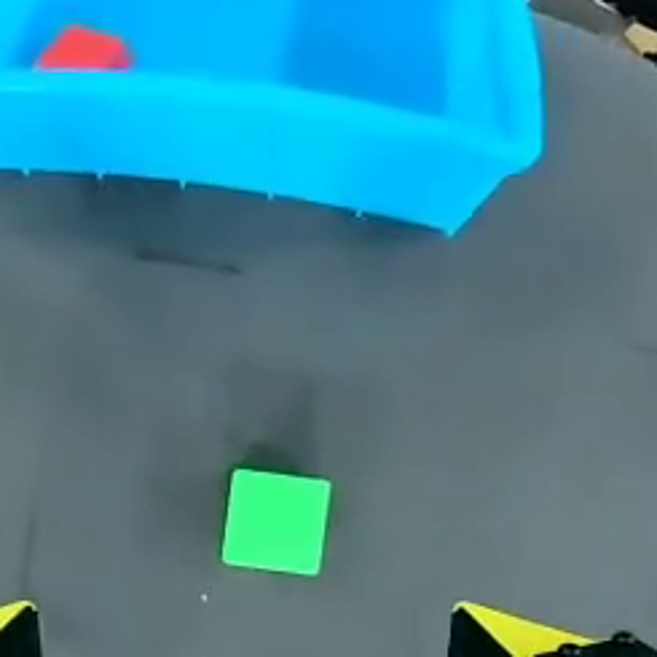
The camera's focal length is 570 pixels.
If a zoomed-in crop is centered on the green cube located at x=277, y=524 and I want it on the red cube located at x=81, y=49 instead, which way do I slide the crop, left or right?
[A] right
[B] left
[B] left
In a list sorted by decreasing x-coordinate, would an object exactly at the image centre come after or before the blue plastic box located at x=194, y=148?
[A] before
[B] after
[A] before
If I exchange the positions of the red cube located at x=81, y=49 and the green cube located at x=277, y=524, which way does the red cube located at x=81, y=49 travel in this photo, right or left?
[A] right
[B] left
[A] right
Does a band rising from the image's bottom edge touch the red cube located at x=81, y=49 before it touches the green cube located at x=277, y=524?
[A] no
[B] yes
[A] no
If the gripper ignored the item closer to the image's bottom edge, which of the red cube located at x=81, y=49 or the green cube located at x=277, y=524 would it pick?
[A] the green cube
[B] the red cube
[B] the red cube
